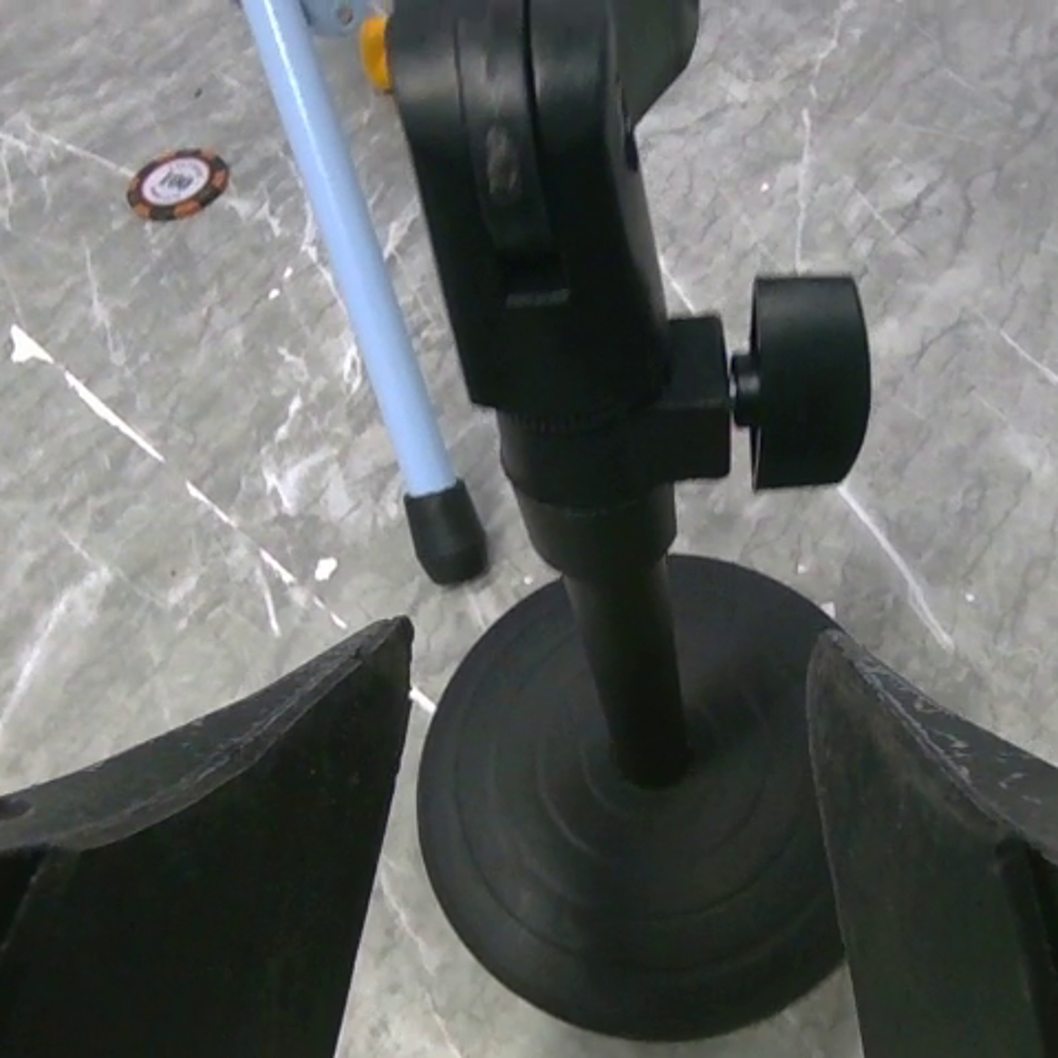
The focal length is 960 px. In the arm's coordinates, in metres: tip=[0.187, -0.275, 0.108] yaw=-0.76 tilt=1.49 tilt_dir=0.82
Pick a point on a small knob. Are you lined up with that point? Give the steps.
Small knob: pixel (801, 373)
Where the gripper would land, going straight down: (606, 646)
Offset right in the picture: about 0.028 m
Offset up in the picture: about 0.006 m
Picture right, in the arm's axes = (cos(yaw), sin(yaw)) = (cos(-0.76), sin(-0.76)) = (0.725, -0.689)
Picture up, in the arm's axes = (-sin(yaw), cos(yaw)) = (0.689, 0.725)
Move = offset right * picture right + offset up * picture up = 0.028 * (0.725, -0.689) + 0.006 * (0.689, 0.725) = (0.024, -0.015) m
Target = tip + move = (0.187, -0.275) + (0.024, -0.015) = (0.211, -0.290) m
Distance to move = sqrt(0.024^2 + (-0.015)^2) = 0.028 m
Lined up (within 0.02 m)? 0.028 >= 0.02, so no
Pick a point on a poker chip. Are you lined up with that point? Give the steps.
Poker chip: pixel (177, 186)
Where the gripper would land, going straight down: (606, 646)
Offset right in the picture: about -0.190 m
Offset up in the picture: about 0.252 m
Picture right, in the arm's axes = (cos(yaw), sin(yaw)) = (cos(-0.76), sin(-0.76)) = (0.725, -0.689)
Picture up, in the arm's axes = (-sin(yaw), cos(yaw)) = (0.689, 0.725)
Move = offset right * picture right + offset up * picture up = -0.190 * (0.725, -0.689) + 0.252 * (0.689, 0.725) = (0.036, 0.314) m
Target = tip + move = (0.187, -0.275) + (0.036, 0.314) = (0.223, 0.039) m
Distance to move = sqrt(0.036^2 + 0.314^2) = 0.316 m
Lined up (within 0.02 m)? 0.316 >= 0.02, so no
